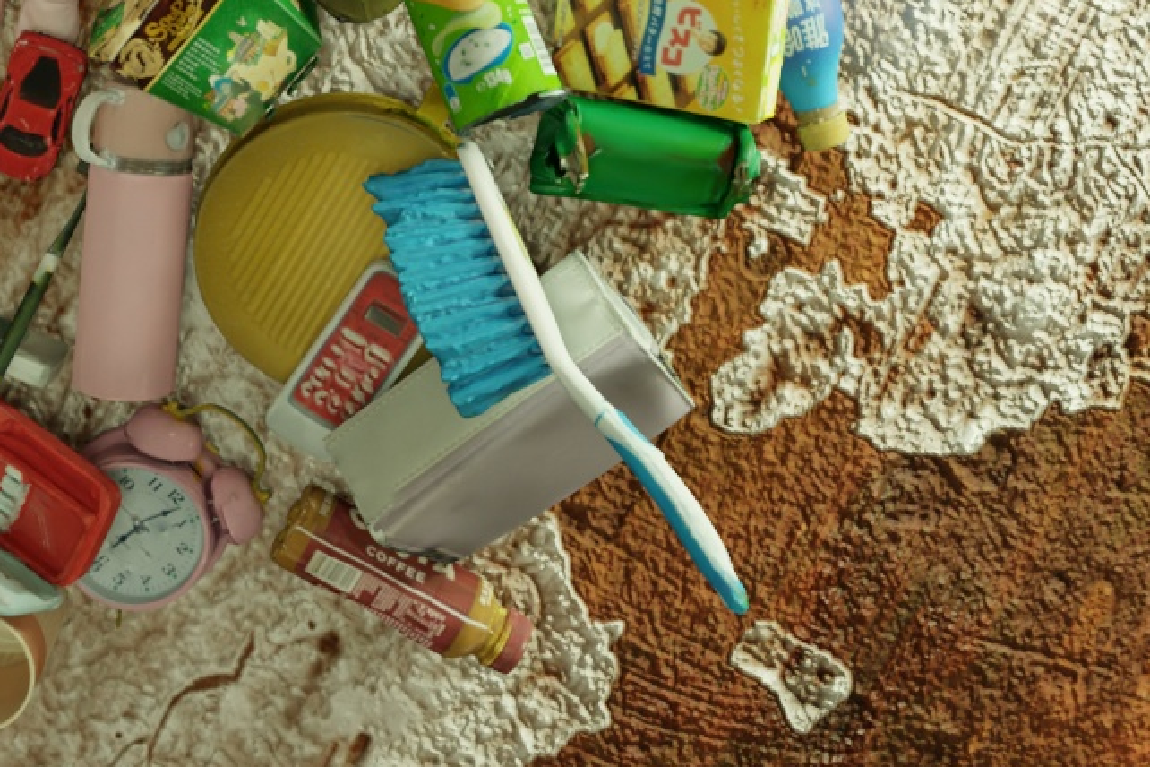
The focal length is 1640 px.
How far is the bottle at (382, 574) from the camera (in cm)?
107.3
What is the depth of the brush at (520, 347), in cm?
91.8
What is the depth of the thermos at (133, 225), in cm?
102.8
